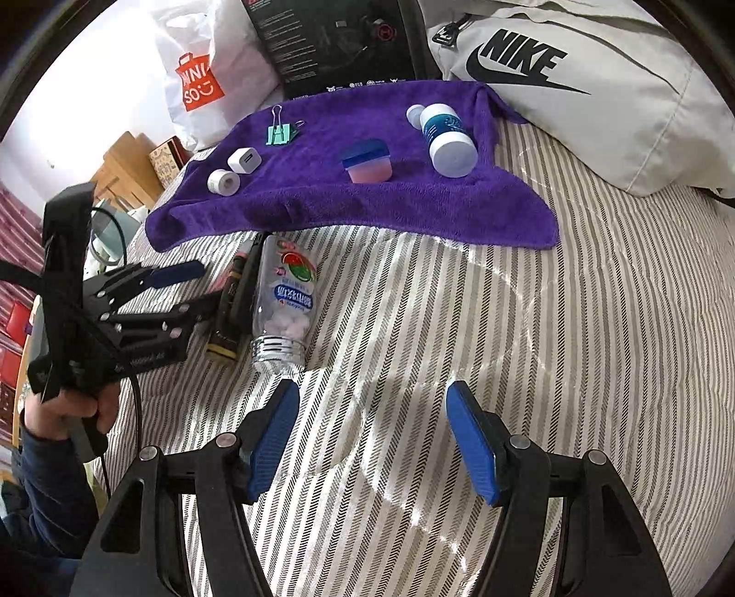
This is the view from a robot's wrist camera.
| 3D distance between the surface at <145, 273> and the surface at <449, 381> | 0.238 m |
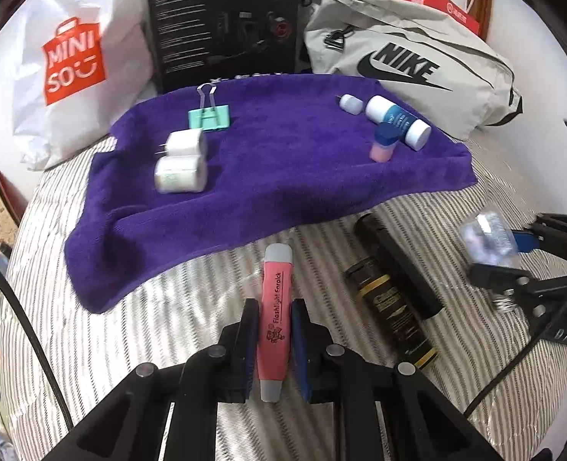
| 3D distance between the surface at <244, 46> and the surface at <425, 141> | 0.270 m |
